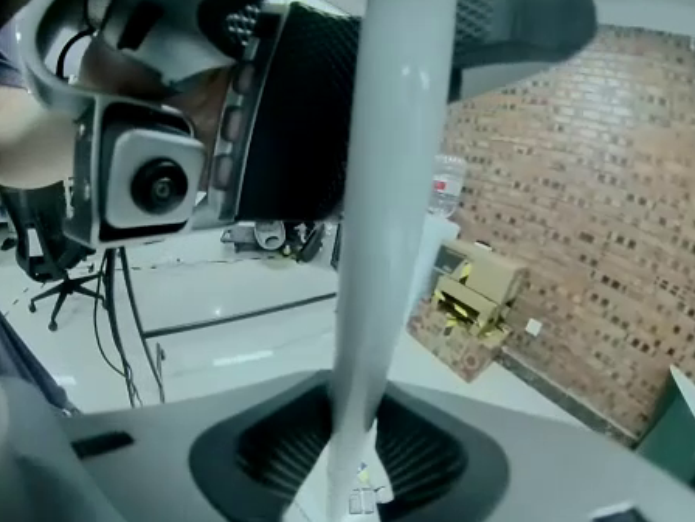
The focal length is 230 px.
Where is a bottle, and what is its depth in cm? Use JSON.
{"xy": [452, 168], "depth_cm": 139.7}
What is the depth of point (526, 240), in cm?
127.5
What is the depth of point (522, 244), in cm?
130.1
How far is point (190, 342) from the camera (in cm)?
109.9
